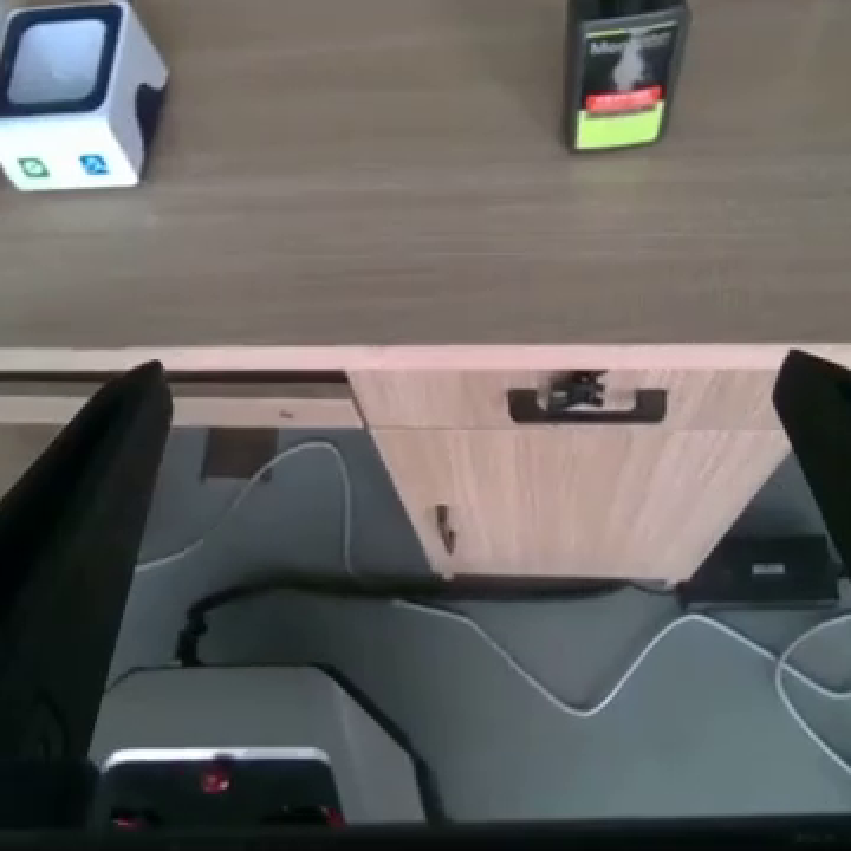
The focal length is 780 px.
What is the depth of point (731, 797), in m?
0.985
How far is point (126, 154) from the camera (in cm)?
51.9
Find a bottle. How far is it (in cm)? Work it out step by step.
Location: (625, 48)
Edges: (565, 73), (676, 77)
Apparent size = sqrt((676 - 565)^2 + (77 - 73)^2) = 111 px
Physical size: about 6.4 cm
Distance from the camera = focal length * physical size / apparent size = 780 * 6.4 / 111 = 45.0 cm
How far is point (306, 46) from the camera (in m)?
0.582
